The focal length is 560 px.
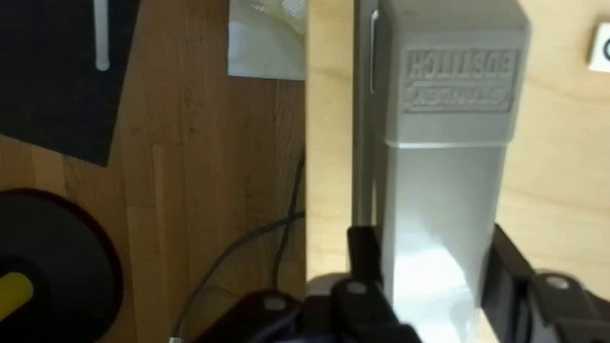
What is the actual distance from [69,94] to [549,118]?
984 mm

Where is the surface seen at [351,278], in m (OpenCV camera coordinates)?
(0.011, 0.025, 0.128)

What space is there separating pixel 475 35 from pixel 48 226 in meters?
1.125

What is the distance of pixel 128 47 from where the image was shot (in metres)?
1.024

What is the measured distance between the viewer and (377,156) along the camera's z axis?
0.139 m

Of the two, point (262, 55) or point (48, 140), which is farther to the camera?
point (48, 140)

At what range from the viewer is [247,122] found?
103.7 centimetres

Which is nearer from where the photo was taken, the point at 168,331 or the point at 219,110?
the point at 219,110

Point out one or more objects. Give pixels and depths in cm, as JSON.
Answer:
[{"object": "grey stapler", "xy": [444, 99], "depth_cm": 12.3}]

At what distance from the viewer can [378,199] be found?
0.475 feet

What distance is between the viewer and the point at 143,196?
109.5 cm

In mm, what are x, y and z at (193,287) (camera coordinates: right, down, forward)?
(-225, 236, 1131)

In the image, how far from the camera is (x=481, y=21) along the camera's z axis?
117mm

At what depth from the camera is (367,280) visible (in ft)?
0.419

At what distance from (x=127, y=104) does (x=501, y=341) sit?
1.006 meters

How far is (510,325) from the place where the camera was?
13.3 centimetres

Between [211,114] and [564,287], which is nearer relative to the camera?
[564,287]

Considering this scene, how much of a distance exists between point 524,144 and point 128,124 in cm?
93.1
